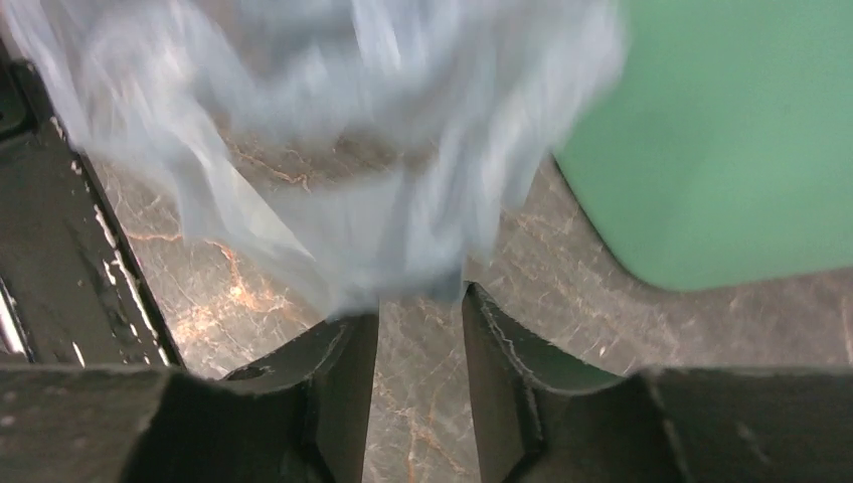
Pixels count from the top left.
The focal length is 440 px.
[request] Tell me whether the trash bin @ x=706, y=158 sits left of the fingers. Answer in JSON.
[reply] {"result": false}
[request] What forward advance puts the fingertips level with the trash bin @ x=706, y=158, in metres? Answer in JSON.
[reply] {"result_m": 0.068}
